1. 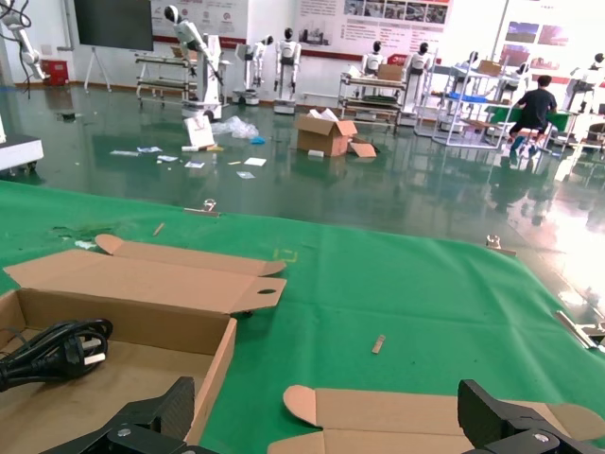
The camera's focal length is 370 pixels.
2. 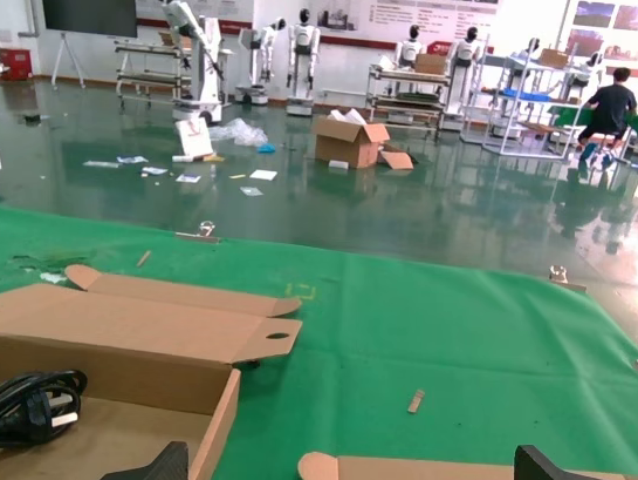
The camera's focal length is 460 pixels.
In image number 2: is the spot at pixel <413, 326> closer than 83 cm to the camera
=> Yes
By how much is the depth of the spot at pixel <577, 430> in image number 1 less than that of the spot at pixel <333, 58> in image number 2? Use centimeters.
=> 547.5 cm
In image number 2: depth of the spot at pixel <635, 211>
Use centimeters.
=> 374.7 cm
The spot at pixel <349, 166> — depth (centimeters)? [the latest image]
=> 412.0 cm
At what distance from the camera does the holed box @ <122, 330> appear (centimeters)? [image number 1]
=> 40.1 cm
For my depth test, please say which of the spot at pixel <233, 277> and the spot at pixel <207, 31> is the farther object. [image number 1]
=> The spot at pixel <207, 31>
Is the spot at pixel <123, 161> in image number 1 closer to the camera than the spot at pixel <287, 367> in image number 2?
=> No
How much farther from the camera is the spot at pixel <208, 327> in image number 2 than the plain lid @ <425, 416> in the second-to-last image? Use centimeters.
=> 12.0 cm
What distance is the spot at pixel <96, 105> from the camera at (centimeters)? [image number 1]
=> 522.9 cm
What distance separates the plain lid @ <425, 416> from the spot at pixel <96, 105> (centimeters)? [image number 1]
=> 608.5 cm
